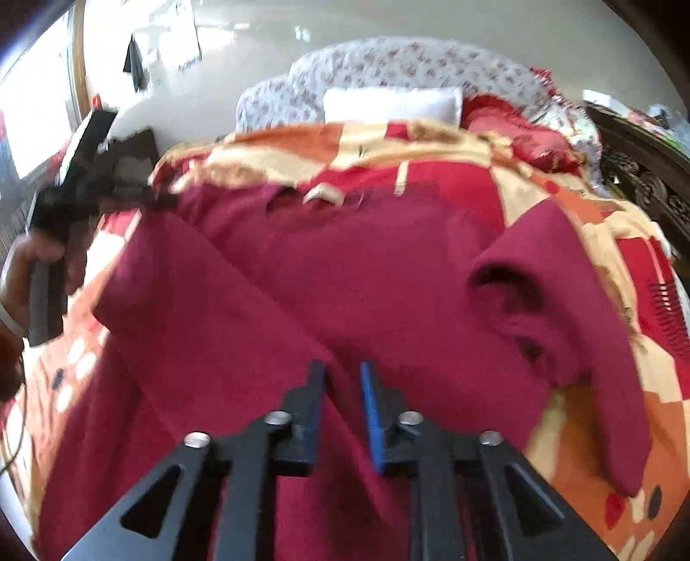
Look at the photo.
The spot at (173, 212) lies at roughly 24.2 centimetres from the camera.
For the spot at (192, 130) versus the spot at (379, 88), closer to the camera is the spot at (379, 88).
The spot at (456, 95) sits 53.3 centimetres from the camera.
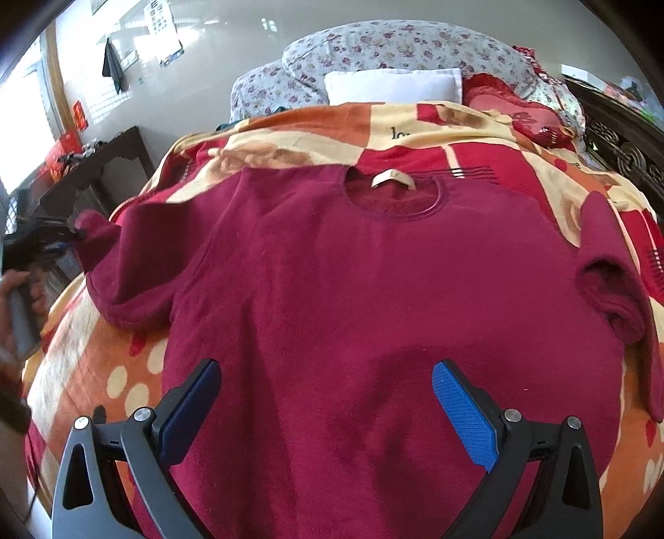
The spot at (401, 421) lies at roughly 11.7 centimetres from the camera.
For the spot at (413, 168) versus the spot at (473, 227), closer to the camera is the spot at (473, 227).
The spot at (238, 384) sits 14.6 centimetres from the camera.
